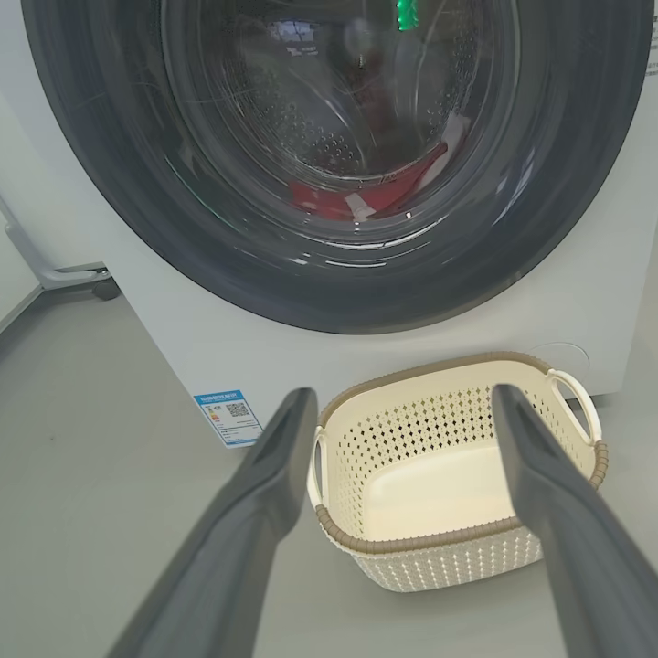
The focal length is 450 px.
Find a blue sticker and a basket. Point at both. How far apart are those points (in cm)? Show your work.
Blue sticker: pixel (225, 405), depth ~ 59.5 cm
Basket: pixel (408, 490), depth ~ 55.0 cm
Gap across the image ~ 26.3 cm
Depth gap = 59.5 - 55.0 = 4.5 cm
Distance = sqrt(gap across the image**2 + depth gap**2) = sqrt(26.3**2 + 4.5**2) = 26.7 cm
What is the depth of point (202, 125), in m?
0.398
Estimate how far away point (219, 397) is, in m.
0.584
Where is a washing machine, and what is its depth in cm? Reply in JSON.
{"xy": [358, 172], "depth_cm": 46.7}
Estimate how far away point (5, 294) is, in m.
0.957
